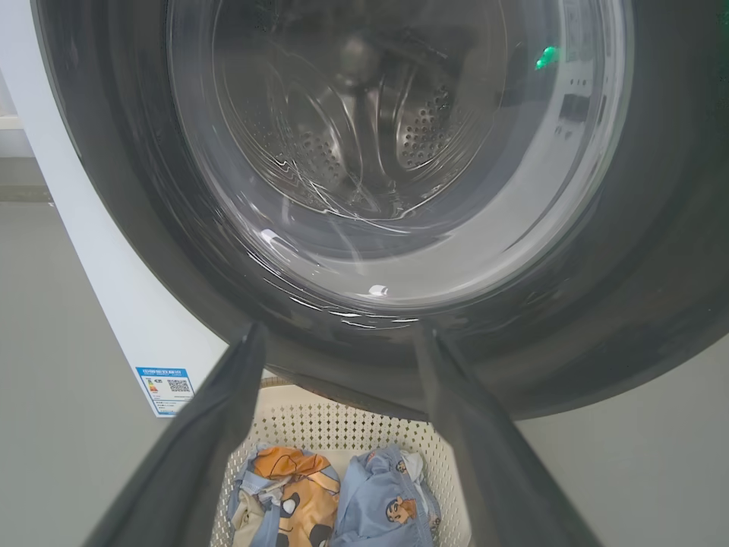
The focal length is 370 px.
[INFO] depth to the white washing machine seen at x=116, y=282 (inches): 15.6
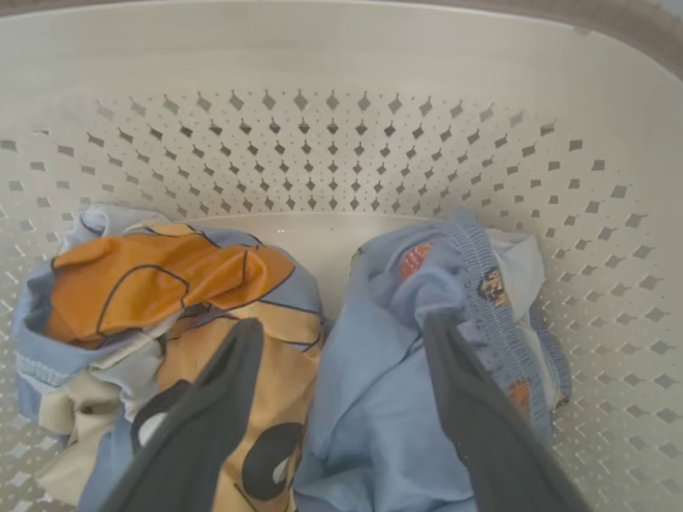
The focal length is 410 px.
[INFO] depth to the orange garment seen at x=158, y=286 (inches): 7.1
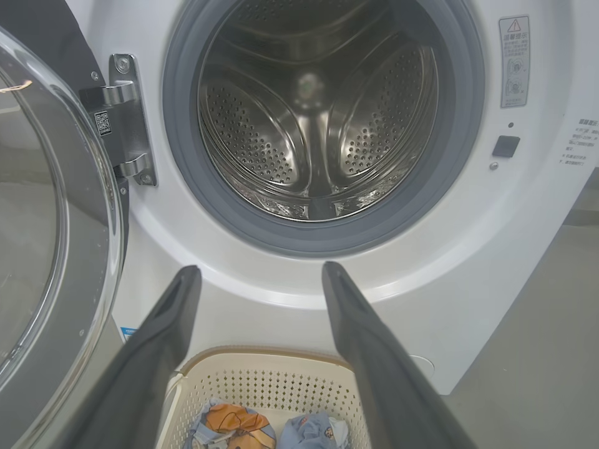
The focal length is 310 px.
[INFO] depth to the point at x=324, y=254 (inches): 16.5
